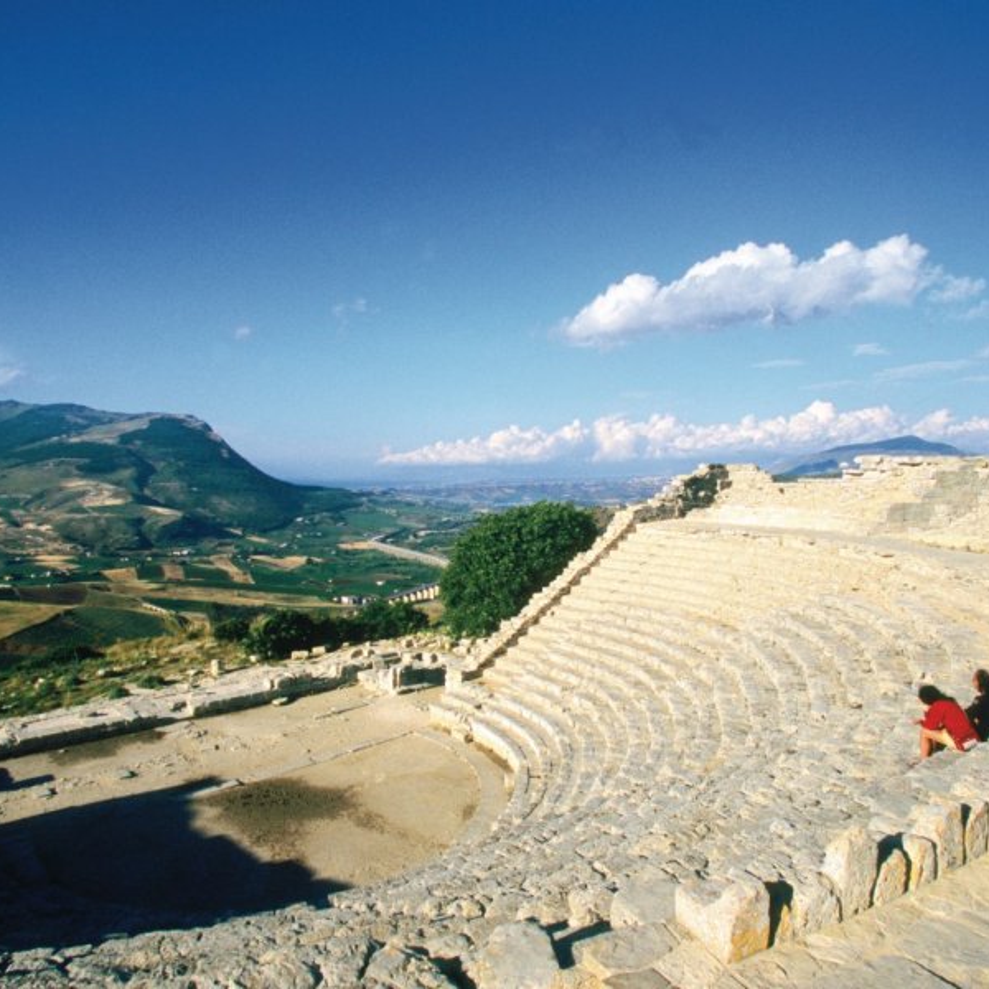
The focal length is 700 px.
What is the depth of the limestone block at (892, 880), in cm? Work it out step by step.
Endpoints: (894, 848), (883, 903)
Physical size ≈ 34.2 cm
Size in pixels = √((894 − 883)² + (903 − 848)²) = 56 px
Depth = focal length × physical size / size in pixels = 700 × 34.2 / 56 = 427.5 cm
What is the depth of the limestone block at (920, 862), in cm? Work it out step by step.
Endpoints: (907, 834), (912, 890)
Physical size ≈ 34.9 cm
Size in pixels = √((912 − 907)² + (890 − 834)²) = 56 px
Depth = focal length × physical size / size in pixels = 700 × 34.9 / 56 = 436.2 cm
